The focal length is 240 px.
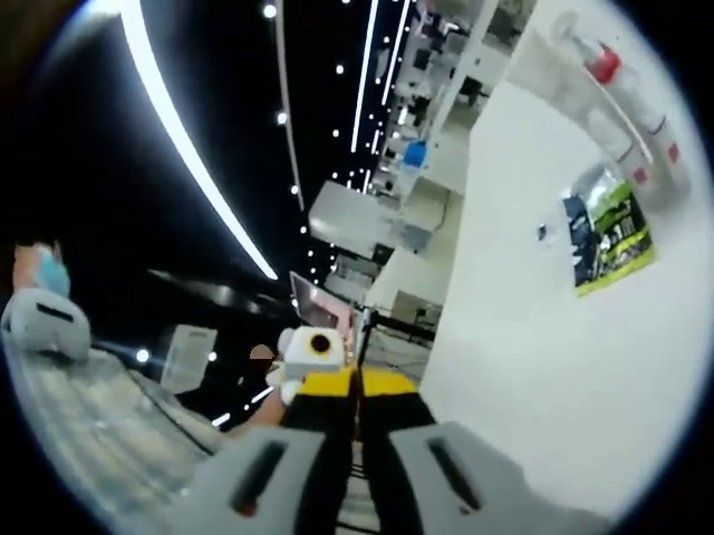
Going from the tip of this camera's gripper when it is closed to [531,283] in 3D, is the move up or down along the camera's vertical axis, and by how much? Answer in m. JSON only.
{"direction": "up", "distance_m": 0.030}

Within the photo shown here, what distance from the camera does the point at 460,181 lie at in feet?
8.501

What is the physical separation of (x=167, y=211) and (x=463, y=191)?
3535mm

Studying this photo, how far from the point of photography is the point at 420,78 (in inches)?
155.74

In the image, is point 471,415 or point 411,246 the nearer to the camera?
point 471,415

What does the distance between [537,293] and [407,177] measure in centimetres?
320.7

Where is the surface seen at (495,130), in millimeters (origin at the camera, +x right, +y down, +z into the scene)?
(429, -419, 541)

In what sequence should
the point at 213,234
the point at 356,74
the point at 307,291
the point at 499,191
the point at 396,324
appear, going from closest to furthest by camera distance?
the point at 499,191
the point at 307,291
the point at 396,324
the point at 213,234
the point at 356,74

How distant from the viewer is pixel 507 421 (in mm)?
193

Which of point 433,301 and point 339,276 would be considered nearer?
point 433,301

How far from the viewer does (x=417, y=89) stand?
424.4 cm

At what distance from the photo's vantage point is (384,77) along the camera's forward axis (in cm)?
446.8

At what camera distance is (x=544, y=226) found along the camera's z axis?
263 mm

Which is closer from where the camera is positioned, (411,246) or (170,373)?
(170,373)

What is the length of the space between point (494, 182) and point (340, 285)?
4.868 m

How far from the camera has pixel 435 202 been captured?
3.563m

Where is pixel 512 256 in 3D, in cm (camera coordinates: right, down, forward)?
(26.7, -1.5, 33.9)

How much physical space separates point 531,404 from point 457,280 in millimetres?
411

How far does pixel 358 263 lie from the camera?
5.080m

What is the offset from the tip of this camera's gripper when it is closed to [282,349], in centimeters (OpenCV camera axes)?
(-10.2, 4.7, 13.4)

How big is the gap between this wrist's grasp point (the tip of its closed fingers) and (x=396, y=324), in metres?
0.724

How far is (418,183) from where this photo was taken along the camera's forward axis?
357.5 centimetres

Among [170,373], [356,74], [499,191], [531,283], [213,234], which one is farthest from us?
[356,74]

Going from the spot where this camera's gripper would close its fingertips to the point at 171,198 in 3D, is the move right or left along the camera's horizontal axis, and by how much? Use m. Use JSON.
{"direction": "left", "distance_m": 1.974}

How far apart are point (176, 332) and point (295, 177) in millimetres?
3053

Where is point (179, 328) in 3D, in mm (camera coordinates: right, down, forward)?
(-1967, 690, 1952)

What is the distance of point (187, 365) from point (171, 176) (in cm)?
226.7
